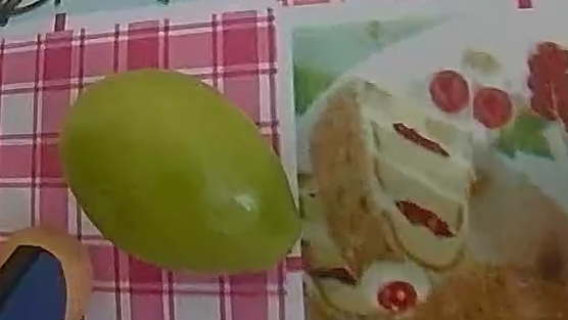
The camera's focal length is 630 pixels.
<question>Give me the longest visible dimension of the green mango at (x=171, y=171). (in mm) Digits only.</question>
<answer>54</answer>
